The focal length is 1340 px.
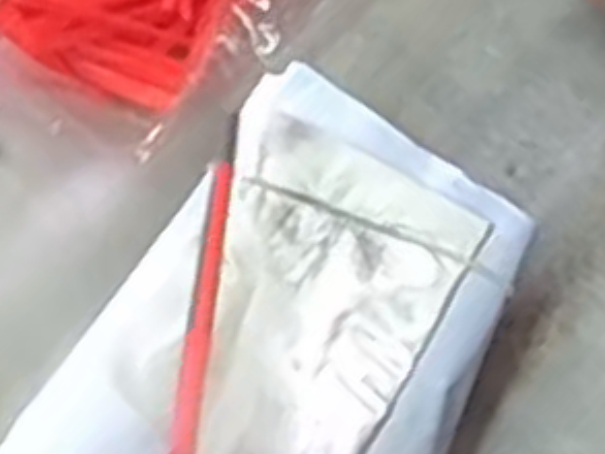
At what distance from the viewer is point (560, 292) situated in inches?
14.75

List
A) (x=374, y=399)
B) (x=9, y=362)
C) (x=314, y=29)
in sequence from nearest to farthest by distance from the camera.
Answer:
(x=374, y=399)
(x=9, y=362)
(x=314, y=29)

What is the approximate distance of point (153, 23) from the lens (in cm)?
37.8

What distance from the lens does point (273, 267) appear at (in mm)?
331

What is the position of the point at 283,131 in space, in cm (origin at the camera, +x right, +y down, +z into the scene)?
(-0.5, -2.4, 33.9)

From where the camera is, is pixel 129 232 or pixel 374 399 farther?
pixel 129 232

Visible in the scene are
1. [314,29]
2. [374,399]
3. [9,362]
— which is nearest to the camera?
[374,399]

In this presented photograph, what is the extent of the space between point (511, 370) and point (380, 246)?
0.199 feet

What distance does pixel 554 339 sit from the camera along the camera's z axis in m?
0.37

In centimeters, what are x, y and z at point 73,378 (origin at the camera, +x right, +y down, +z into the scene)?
(-5.5, 3.6, 31.8)

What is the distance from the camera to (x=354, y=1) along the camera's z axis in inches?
15.83

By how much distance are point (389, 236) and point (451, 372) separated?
3.7 cm

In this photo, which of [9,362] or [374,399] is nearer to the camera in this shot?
[374,399]

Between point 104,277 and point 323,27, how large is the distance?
99 mm

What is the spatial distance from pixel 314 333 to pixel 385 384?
2.1 centimetres

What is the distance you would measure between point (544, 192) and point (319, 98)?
7.7 centimetres

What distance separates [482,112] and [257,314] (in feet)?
0.35

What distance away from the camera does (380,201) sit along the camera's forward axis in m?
0.34

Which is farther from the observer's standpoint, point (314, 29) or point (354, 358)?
point (314, 29)

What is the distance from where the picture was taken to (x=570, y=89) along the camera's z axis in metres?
0.40

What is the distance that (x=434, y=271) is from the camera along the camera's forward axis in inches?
13.04

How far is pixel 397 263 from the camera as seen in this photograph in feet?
1.09

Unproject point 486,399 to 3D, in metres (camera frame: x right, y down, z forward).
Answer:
(0.050, 0.047, 0.363)
